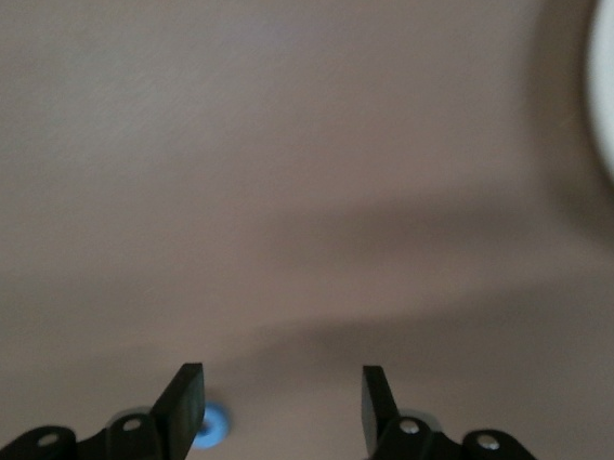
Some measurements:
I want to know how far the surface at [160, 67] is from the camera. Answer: 0.206m.
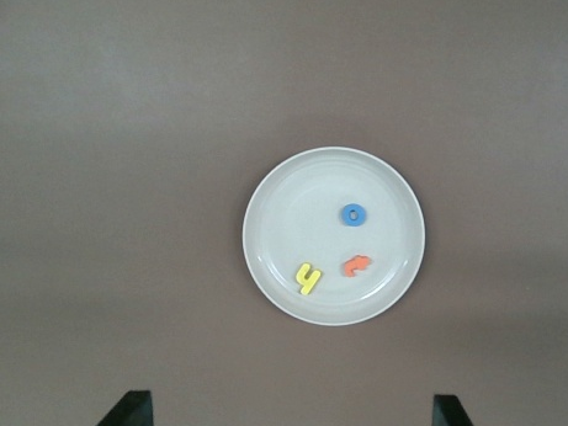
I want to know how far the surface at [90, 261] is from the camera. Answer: 0.581m.
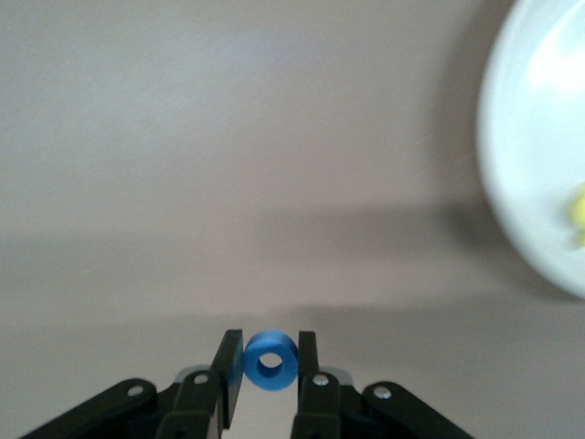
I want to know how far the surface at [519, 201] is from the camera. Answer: 0.181m.
